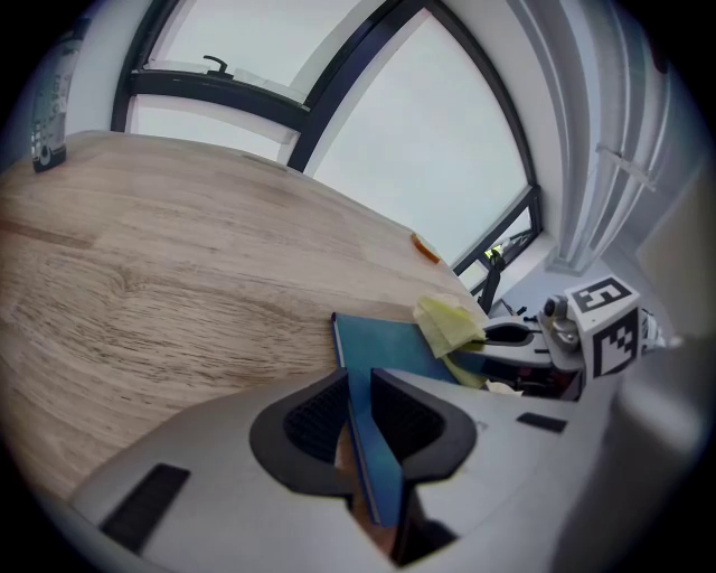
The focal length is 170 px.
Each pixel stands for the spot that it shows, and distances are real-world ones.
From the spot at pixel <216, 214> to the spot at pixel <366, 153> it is 83.4 cm.
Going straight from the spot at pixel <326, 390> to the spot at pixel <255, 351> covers 4.8 cm.
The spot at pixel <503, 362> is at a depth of 11.3 cm.
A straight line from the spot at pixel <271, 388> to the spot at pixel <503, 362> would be 17.9 cm long.
